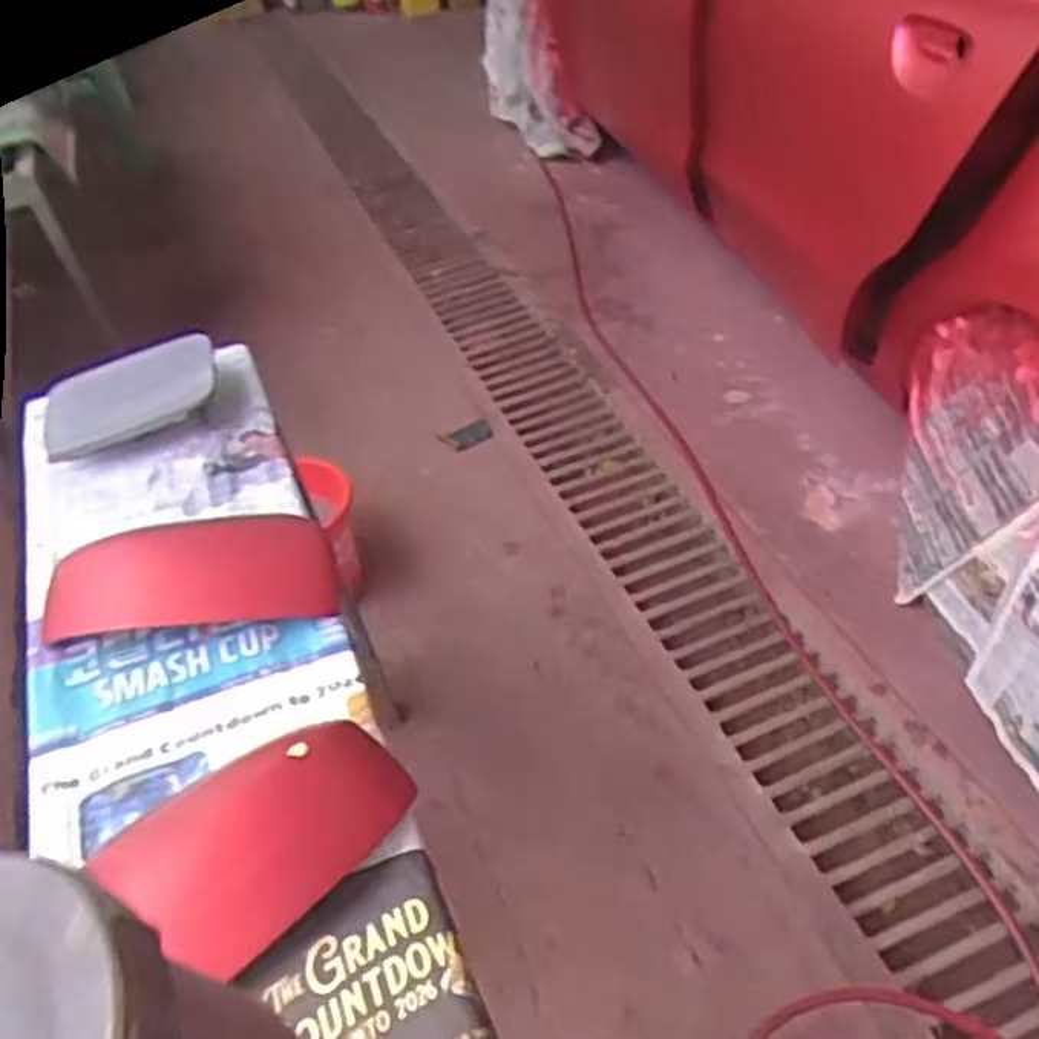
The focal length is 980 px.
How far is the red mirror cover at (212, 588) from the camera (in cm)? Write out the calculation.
Endpoints: (46, 592), (336, 563)
True size ≈ 24.3 cm
Size in pixels = sqrt((336 - 46)^2 + (592 - 563)^2) = 291 px
Depth = focal length * true size / size in pixels = 980 * 24.3 / 291 = 81.8 cm
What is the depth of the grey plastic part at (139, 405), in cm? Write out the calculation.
Endpoints: (43, 428), (215, 368)
True size ≈ 19.4 cm
Size in pixels = sqrt((215 - 43)^2 + (428 - 368)^2) = 182 px
Depth = focal length * true size / size in pixels = 980 * 19.4 / 182 = 104.5 cm
